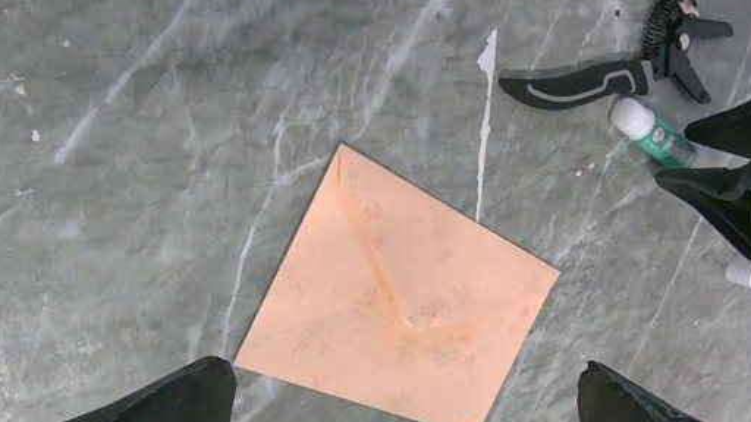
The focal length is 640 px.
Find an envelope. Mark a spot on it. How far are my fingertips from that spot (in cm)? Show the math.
Where the fingertips would meet: at (402, 371), depth ≈ 14.9 cm
Envelope: at (396, 314), depth ≈ 32.8 cm
Ahead = object depth − fingertip depth = 32.8 − 14.9 = 17.9 cm
Right of the fingertips ≈ -1.0 cm
Down from the fingertips ≈ -0.9 cm
Total distance = √(ahead² + right² + down²) = √(17.9² + (-1.0)² + (-0.9)²) = 18.0 cm
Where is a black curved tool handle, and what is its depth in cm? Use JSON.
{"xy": [544, 88], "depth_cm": 32.5}
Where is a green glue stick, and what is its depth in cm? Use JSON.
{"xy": [634, 117], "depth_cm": 36.2}
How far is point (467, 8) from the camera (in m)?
0.300
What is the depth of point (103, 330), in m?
0.259
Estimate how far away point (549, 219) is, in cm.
36.6
